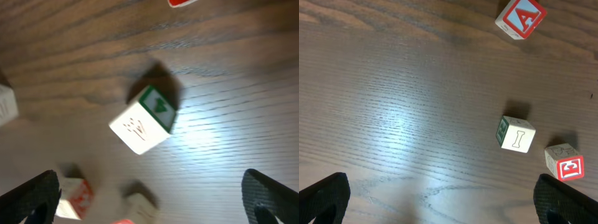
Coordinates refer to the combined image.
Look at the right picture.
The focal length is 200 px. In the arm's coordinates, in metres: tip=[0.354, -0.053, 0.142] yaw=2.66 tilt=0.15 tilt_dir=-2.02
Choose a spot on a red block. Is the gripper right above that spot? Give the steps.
Red block: at (564, 162)
Going straight down, the gripper lands at: (440, 102)
Gap right in the image ≈ 0.142 m
Gap up in the image ≈ -0.062 m
Image right, in the arm's axes = (cos(yaw), sin(yaw)) = (cos(2.66), sin(2.66)) = (-0.886, 0.463)
Image up, in the arm's axes = (-sin(yaw), cos(yaw)) = (-0.463, -0.886)
Move = gap right · image right + gap up · image up = 0.142 · (-0.886, 0.463) + (-0.062) · (-0.463, -0.886) = (-0.097, 0.121) m
Target = tip + move = (0.354, -0.053) + (-0.097, 0.121) = (0.257, 0.068) m
Distance to move = √((-0.097)² + 0.121²) = 0.155 m
Lined up (within 0.02 m)? 0.155 ≥ 0.02, so no
